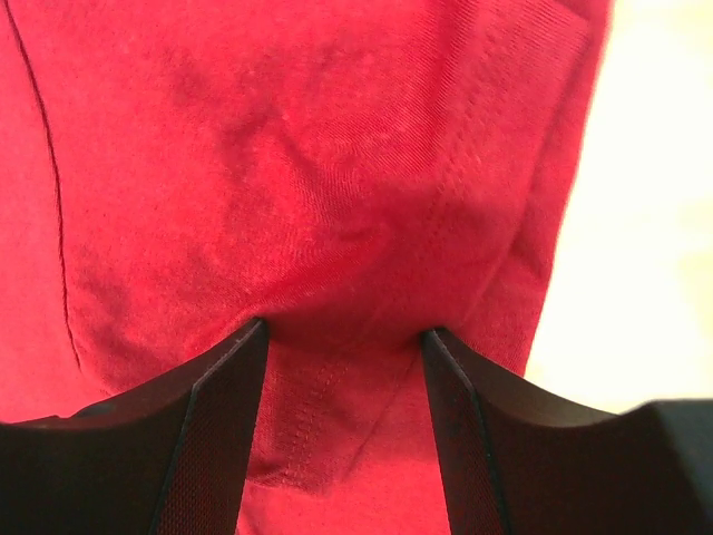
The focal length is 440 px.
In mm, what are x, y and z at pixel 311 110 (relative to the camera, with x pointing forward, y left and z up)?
(129, 14, 47)

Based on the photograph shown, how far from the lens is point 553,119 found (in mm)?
125

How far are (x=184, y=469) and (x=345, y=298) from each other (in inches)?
2.80

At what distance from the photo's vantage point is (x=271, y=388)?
15.9cm

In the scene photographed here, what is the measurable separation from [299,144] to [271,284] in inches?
1.80

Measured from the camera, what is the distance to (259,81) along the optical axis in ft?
0.42

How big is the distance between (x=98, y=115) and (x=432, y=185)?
10.8cm

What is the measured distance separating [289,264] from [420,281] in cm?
4.2

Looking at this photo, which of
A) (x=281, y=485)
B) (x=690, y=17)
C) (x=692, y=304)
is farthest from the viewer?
(x=281, y=485)

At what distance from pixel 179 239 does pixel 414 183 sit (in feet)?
0.26

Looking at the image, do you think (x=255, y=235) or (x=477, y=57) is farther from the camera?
(x=255, y=235)

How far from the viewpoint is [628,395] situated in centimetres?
14.6

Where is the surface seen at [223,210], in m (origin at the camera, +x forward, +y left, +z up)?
(0.140, 0.044, 0.019)

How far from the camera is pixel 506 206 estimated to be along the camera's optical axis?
0.427 ft

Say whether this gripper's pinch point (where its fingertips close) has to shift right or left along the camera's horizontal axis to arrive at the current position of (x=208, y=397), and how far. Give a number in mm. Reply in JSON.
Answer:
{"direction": "left", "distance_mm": 26}

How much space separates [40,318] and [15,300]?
0.01 metres

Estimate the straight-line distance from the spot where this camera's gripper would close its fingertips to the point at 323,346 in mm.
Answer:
9

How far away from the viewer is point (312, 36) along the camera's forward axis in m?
0.12

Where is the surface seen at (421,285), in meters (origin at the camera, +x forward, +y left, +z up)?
(0.137, -0.019, -0.005)

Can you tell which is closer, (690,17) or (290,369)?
(690,17)

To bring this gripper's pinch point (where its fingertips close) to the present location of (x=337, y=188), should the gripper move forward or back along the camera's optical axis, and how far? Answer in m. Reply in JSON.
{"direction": "back", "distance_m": 0.019}

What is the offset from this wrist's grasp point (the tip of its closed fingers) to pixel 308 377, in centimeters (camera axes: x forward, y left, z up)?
(0.7, 1.2, -1.9)

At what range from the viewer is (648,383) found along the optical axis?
0.472 feet

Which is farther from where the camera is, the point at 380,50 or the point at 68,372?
the point at 68,372

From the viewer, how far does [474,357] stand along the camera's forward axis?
0.11 metres

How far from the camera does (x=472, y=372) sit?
0.10 metres

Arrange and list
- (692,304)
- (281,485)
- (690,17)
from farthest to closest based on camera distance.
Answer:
1. (281,485)
2. (692,304)
3. (690,17)
